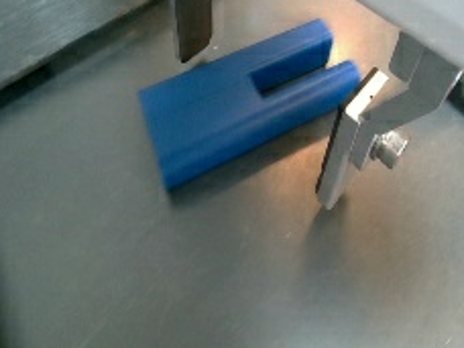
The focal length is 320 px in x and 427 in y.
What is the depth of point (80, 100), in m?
0.165
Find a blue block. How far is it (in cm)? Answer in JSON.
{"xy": [200, 119], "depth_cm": 13.9}
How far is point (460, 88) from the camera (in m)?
0.157
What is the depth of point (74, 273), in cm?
12.4
